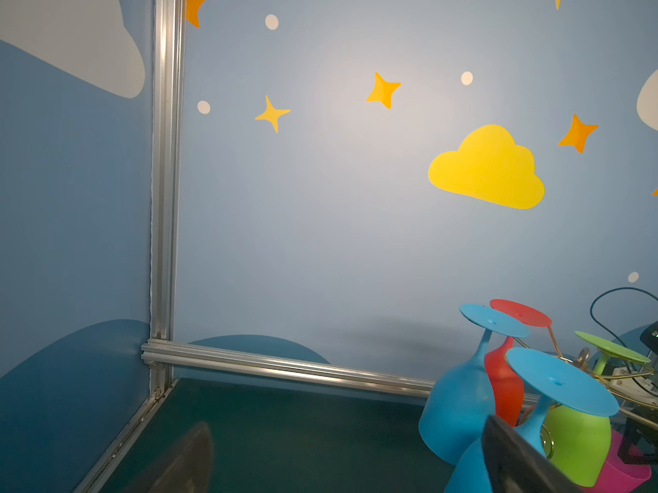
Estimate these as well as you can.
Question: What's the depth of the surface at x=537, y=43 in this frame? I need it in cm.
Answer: Its depth is about 49.5 cm.

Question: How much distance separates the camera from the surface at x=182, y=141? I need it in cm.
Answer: 52.4 cm or so.

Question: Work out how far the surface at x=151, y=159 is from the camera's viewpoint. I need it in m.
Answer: Somewhere near 0.518 m.

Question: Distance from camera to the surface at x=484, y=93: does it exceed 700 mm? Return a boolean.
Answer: false

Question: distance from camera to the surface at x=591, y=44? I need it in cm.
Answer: I'd estimate 49.5 cm.

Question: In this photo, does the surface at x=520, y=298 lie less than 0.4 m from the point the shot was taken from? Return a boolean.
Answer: false

